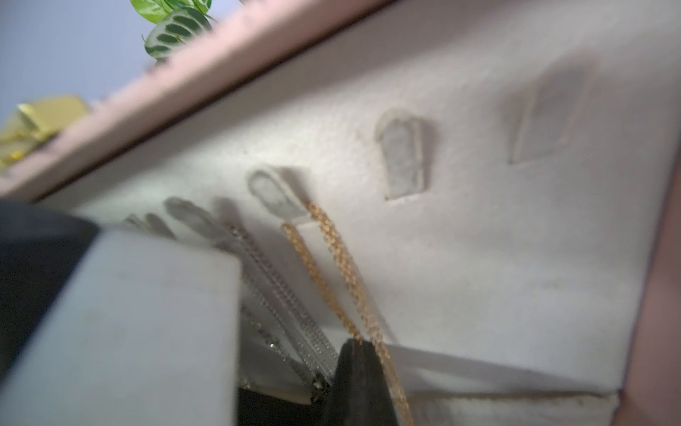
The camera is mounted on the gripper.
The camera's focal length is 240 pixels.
Horizontal and vertical move so the jaws point at the hook @ (274, 195) (cm)?
Answer:
2.0 centimetres to the left, then 6.3 centimetres up
